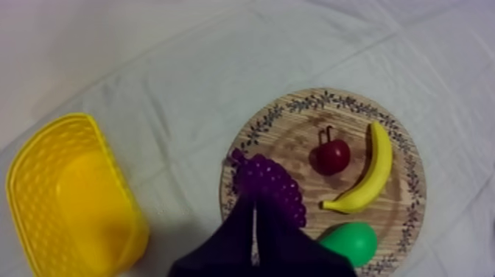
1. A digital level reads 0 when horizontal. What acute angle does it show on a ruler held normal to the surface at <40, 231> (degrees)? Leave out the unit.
7
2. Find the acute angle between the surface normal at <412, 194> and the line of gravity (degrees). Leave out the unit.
8
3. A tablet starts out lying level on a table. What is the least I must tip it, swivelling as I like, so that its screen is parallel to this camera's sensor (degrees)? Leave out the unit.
18
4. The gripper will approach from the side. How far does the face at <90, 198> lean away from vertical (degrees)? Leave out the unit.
89
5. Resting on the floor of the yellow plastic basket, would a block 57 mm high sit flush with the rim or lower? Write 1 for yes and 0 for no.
1
